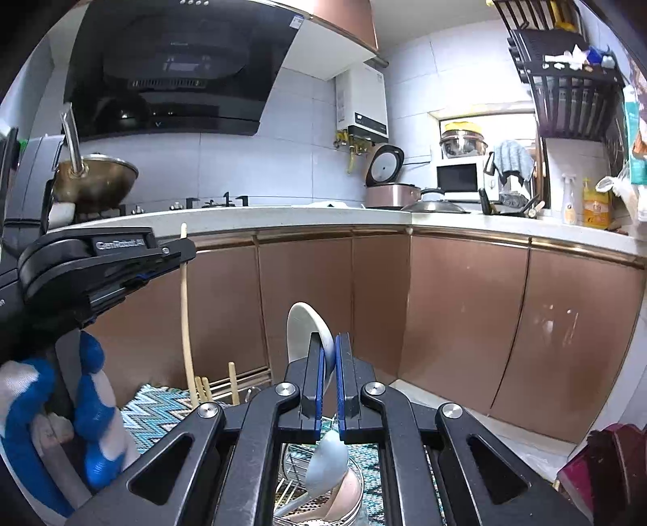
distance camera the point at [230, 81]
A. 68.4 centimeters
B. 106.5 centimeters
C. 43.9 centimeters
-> A
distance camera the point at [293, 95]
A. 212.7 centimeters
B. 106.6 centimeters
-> B
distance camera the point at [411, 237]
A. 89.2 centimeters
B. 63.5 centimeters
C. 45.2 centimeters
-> A
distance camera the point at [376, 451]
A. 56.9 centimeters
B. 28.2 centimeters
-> B
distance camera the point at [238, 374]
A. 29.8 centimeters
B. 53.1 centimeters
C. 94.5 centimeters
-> B
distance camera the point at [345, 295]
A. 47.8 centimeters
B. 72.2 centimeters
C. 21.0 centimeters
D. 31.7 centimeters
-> B
